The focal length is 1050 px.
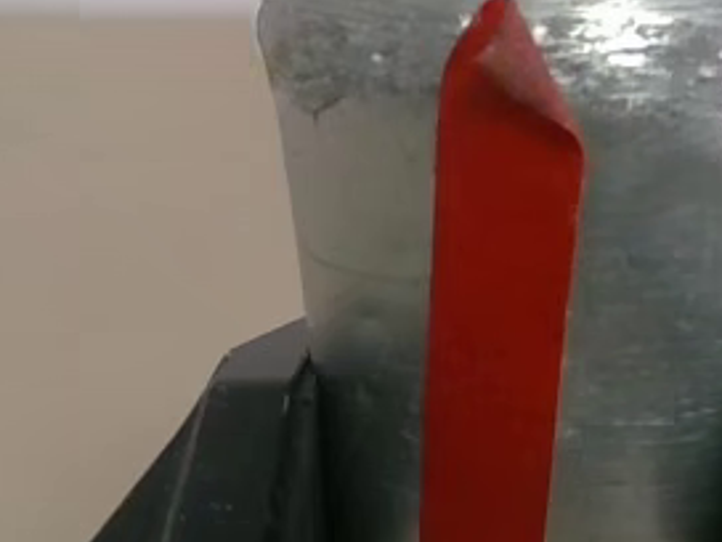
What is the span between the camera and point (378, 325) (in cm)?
7.4

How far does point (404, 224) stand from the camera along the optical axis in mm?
70

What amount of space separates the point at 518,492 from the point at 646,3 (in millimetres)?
33

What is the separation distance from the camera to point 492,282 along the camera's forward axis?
0.213 feet

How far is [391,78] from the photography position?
67 mm

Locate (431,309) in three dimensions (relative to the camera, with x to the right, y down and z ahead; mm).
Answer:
(5, 2, 66)

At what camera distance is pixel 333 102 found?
2.81 inches

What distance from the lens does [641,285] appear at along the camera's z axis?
6.8 cm

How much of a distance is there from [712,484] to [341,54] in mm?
41

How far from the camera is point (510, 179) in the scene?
2.48 inches

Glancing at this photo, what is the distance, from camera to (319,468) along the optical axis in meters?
0.082

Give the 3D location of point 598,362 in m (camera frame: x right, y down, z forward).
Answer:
(0.016, 0.006, 0.070)

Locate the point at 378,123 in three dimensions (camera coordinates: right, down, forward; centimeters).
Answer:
(0.1, -1.0, 6.9)

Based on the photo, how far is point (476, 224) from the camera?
6.4 cm

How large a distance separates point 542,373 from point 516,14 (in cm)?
2.3
